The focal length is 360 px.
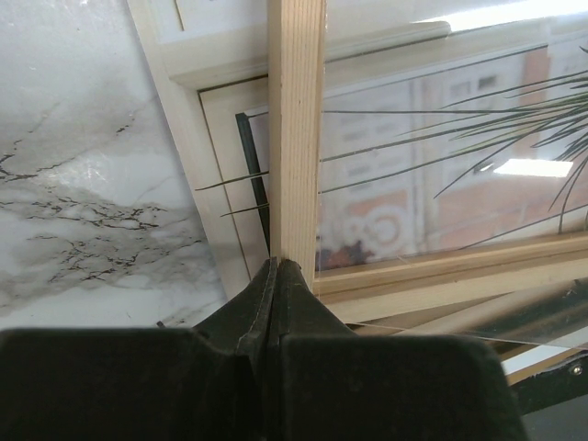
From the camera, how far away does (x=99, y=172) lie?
13.9 cm

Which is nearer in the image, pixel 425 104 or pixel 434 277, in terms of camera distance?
pixel 425 104

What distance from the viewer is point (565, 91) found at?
0.181 metres

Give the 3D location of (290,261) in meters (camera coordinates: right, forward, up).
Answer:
(-0.002, 0.142, -0.014)

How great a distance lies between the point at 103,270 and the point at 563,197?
253 millimetres

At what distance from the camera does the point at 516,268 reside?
0.681 feet

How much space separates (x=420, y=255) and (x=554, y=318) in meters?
0.145

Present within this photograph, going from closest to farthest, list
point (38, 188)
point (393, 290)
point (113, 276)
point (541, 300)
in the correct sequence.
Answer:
point (38, 188) < point (113, 276) < point (393, 290) < point (541, 300)

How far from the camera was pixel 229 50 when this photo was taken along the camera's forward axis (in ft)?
0.437

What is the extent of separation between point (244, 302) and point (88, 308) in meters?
0.105

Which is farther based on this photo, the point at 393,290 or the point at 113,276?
the point at 393,290

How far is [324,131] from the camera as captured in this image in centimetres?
15.4

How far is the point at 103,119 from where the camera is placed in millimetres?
132

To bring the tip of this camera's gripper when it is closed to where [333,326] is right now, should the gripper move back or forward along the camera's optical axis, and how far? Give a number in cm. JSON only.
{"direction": "back", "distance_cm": 7.0}

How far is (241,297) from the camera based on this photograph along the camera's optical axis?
0.100 metres

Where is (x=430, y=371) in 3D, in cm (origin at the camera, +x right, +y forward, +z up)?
(1.2, 3.1, -1.3)

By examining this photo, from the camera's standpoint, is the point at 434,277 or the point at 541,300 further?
the point at 541,300

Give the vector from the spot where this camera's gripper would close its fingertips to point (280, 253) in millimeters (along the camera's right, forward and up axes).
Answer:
(0, 2, 7)

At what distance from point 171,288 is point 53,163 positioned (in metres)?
0.072

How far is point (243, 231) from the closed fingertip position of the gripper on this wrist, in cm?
2.9

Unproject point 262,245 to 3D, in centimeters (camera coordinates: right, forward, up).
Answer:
(-1.6, 17.2, -1.0)

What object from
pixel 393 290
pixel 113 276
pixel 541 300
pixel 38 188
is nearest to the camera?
pixel 38 188

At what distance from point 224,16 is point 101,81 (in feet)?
0.164

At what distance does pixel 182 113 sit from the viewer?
0.453 ft

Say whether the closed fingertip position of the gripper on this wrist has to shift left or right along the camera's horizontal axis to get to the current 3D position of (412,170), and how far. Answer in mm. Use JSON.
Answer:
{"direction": "right", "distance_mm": 62}

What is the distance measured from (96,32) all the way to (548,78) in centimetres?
20.0

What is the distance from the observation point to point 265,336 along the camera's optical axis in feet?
0.247
